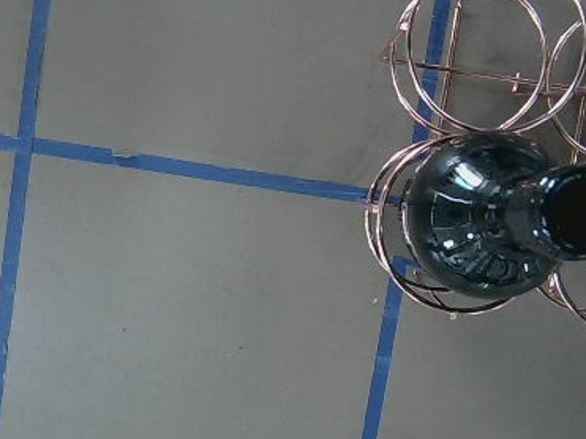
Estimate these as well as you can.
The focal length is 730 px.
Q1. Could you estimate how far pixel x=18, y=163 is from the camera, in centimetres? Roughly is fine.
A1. About 46 cm from the camera.

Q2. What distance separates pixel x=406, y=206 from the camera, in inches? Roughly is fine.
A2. Roughly 12 in.

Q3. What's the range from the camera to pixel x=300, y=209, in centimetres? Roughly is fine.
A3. Somewhere near 46 cm.

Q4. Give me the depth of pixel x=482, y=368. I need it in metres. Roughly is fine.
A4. 0.47 m, roughly.

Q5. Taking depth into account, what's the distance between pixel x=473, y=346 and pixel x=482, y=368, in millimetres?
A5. Roughly 16 mm in a straight line.

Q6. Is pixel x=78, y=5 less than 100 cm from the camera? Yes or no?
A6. yes

